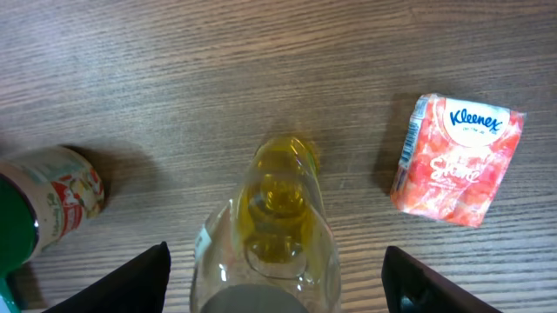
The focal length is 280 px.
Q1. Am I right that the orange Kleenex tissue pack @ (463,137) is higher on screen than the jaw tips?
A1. yes

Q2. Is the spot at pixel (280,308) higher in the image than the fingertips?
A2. no

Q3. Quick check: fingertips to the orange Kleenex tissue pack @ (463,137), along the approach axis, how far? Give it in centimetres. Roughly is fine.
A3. 8cm

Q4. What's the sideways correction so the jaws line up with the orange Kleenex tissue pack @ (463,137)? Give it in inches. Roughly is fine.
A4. right: 4in

